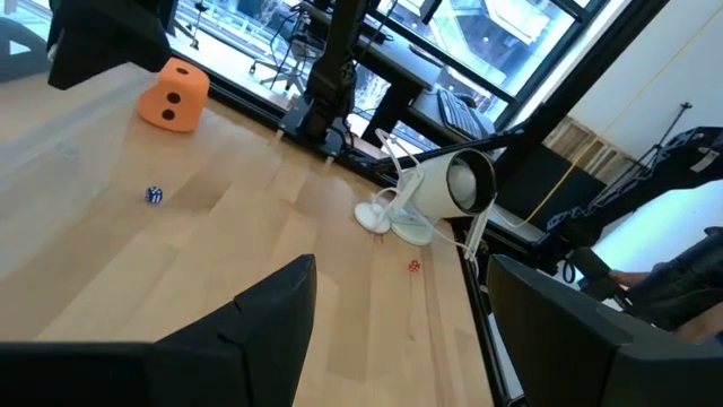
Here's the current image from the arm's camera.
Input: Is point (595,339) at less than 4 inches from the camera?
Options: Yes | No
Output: Yes
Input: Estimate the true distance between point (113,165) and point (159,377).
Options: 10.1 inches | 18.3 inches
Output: 18.3 inches
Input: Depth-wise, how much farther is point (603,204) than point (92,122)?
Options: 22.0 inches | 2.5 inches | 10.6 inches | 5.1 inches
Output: 22.0 inches
